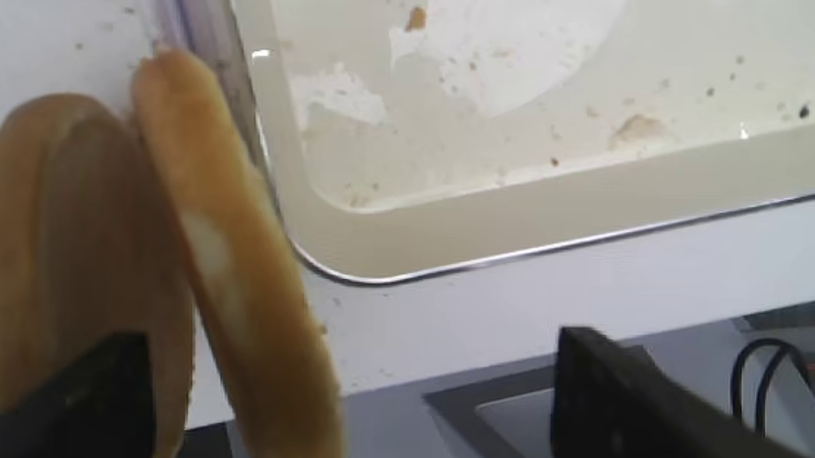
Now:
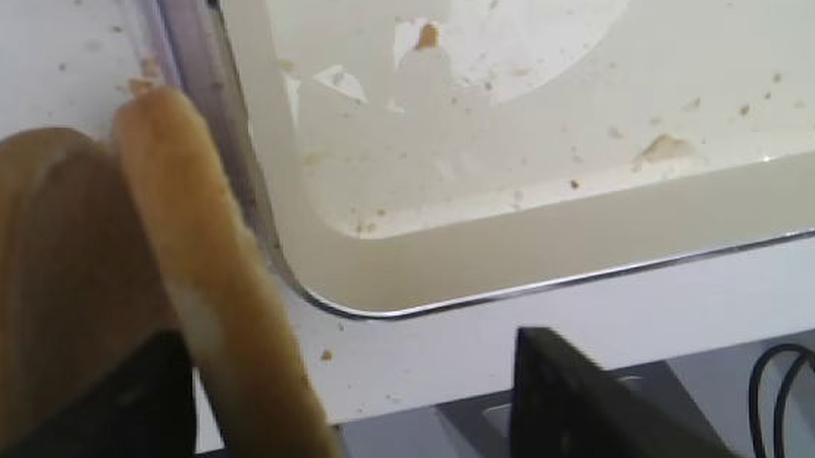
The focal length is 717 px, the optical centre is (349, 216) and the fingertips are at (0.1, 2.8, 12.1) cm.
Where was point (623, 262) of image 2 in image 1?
[597, 231]
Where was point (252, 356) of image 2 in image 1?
[256, 276]
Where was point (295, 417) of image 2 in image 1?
[296, 331]
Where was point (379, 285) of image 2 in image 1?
[373, 255]
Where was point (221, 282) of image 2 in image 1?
[230, 210]
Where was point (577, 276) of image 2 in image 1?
[553, 245]
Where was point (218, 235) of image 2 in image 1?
[227, 170]
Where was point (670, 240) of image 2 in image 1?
[644, 211]
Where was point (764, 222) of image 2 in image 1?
[731, 193]
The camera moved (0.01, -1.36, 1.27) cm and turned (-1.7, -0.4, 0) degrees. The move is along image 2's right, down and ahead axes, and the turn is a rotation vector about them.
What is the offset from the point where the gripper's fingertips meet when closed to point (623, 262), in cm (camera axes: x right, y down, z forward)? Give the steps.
Match in image 1: (597, 231)
Lens distortion: small
Without the rotation = (597, 231) rotated by (1.7, 0.4, 0) degrees = (603, 210)
Shift in y = 210 - 262 = -52 px
Pixels from centre = 210 - 216 = -6 px
Depth = (focal length · move down - pixels from centre · move ahead) / shift = (717 · (-1.36) - (-6) · 1.27) / (-52) = (-975.12 - (-7.62)) / (-52) = -967.5 / (-52) = 18.6 cm
Right of the camera = (x - centre x) · depth / focal length = (623 - 349) · 18.6 / 717 = 7.1 cm
Down from the camera = (y - centre y) · depth / focal length = (262 - 216) · 18.6 / 717 = 1.2 cm
Offset = (right, down, depth) - fingertips = (7.1, 1.2, 18.6) - (0.1, 2.8, 12.1) = (7.0, -1.6, 6.5) cm
Is that point where the fingertips would close? no
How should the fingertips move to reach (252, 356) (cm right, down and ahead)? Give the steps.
Match in image 1: (256, 276)
Lens distortion: small
Without the rotation = (256, 276) rotated by (1.7, 0.4, 0) degrees = (261, 255)
Shift in y = 255 - 356 = -101 px
Pixels from centre = 255 - 216 = 39 px
Depth = (focal length · move down - pixels from centre · move ahead) / shift = (717 · (-1.36) - 39 · 1.27) / (-101) = (-975.12 - 49.53) / (-101) = -1024.65 / (-101) = 10.1 cm
Right of the camera = (x - centre x) · depth / focal length = (252 - 349) · 10.1 / 717 = -1.4 cm
Down from the camera = (y - centre y) · depth / focal length = (356 - 216) · 10.1 / 717 = 2.0 cm
Offset = (right, down, depth) - fingertips = (-1.4, 2.0, 10.1) - (0.1, 2.8, 12.1) = (-1.5, -0.8, -2.0) cm
Is that point where the fingertips would close? maybe
